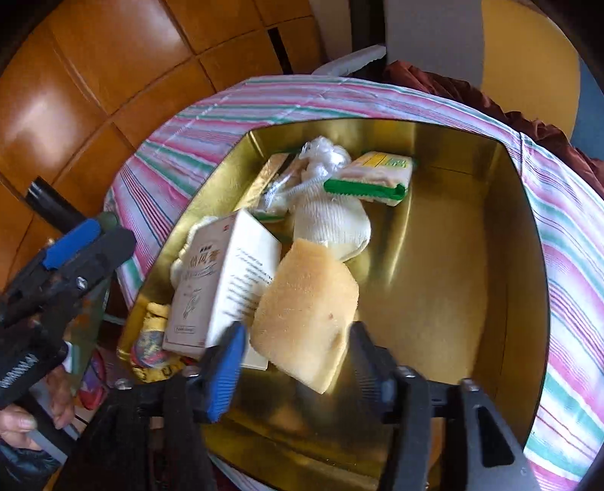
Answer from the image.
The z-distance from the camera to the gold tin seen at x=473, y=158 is 17 centimeters.
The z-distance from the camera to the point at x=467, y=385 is 6 centimeters.
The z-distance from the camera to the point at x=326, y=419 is 12 centimeters.
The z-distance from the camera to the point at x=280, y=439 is 12 centimeters.
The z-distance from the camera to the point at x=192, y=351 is 10 centimeters.
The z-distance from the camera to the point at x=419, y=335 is 14 centimeters.
